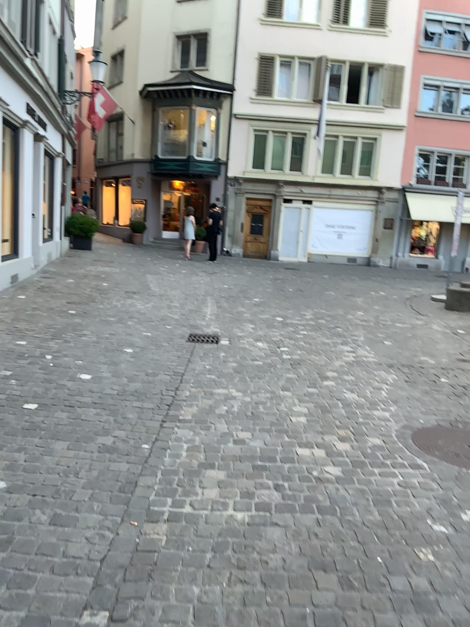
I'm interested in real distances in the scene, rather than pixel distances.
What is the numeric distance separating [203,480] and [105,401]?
1.26 m

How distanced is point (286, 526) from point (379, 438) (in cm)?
128

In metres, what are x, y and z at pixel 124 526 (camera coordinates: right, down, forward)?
(-0.47, 0.95, 2.26)

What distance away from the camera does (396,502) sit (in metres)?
2.62

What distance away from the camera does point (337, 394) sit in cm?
422

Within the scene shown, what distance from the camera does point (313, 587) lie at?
6.38 ft

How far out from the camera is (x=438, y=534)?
7.72 feet

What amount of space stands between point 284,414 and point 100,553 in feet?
6.25

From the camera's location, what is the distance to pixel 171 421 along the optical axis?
3479 mm

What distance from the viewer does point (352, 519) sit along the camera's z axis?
2.44 meters

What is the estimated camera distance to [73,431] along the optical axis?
10.4 ft

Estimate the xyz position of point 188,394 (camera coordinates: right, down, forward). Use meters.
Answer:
(-0.35, 0.68, 4.05)

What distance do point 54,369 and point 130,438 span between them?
143cm

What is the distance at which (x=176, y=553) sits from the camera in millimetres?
2109

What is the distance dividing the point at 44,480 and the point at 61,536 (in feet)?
1.62

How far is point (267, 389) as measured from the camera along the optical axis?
14.0ft

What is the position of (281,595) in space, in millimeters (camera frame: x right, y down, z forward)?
(172, 1045, 1896)
